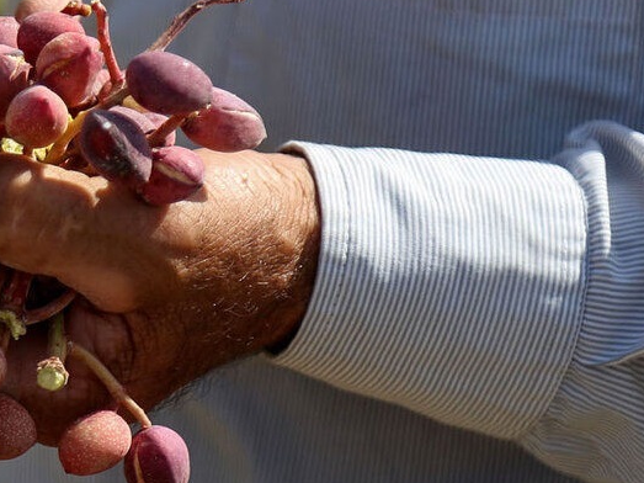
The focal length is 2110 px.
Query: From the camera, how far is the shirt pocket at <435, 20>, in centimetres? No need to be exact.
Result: Around 61 cm
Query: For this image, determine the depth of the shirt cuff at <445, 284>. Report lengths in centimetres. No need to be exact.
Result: Around 55 cm
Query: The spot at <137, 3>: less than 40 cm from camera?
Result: No
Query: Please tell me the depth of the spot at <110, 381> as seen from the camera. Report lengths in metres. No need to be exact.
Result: Around 0.50 m
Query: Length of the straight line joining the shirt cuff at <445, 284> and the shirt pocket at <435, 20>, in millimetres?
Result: Around 95 mm
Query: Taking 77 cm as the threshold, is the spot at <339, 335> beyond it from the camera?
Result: No
